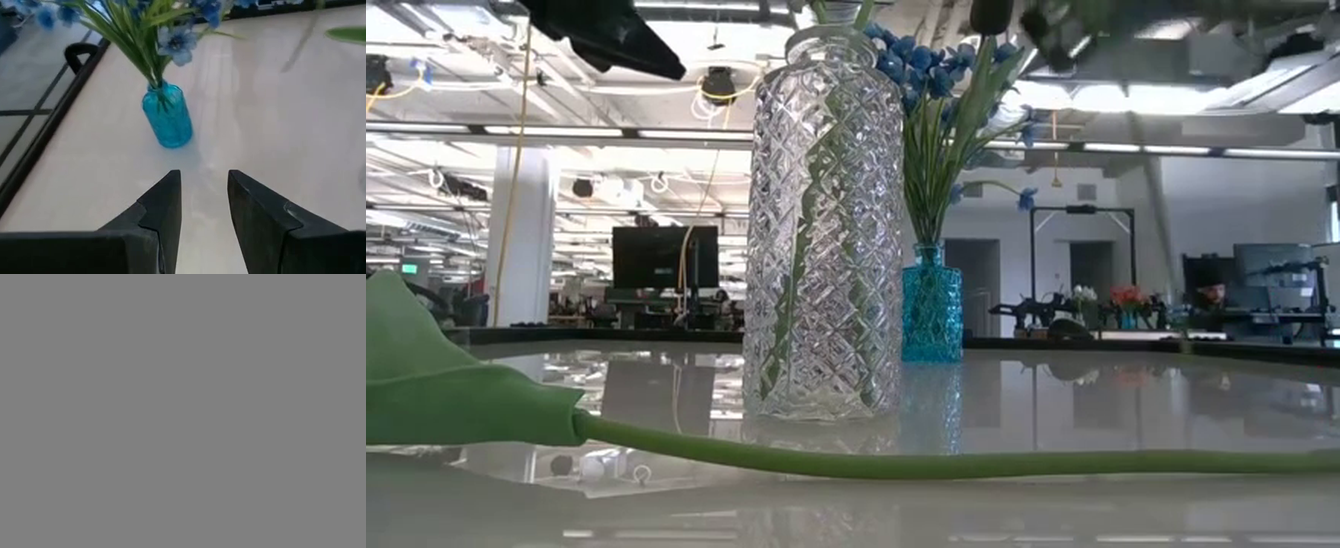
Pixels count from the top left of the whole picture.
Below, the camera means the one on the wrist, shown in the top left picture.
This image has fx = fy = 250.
Query: Give me the side offset to the blue vase at <167, 116>, measured from the fingertips. In mm, please. Just the number. Use signs: + is right.
Result: -31
Query: Determine the axial distance between the fingertips and the blue vase at <167, 116>. In mm, please. Just the number.
Result: 257
